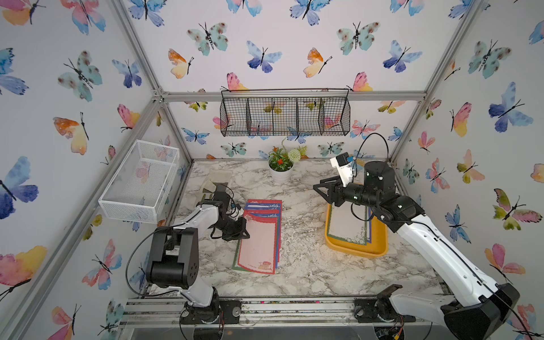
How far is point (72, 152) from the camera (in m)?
0.594
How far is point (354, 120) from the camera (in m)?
1.087
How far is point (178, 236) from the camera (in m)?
0.501
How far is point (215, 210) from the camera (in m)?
0.654
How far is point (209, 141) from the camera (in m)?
1.177
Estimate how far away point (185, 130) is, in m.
1.119
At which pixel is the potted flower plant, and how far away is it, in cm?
(281, 161), 101.2 cm
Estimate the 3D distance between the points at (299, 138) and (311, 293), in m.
0.751
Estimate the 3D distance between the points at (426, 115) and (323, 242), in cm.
75.3
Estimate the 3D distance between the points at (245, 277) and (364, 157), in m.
0.927
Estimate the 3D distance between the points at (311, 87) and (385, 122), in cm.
44.5
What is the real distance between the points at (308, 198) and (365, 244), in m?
0.325
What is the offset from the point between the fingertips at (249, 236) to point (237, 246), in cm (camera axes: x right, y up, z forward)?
-5.1, -4.1, 0.7
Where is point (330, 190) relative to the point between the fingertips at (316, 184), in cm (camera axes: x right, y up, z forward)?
2.7, -1.5, -7.6
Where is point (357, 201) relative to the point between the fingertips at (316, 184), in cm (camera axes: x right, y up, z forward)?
9.8, -4.5, -9.5
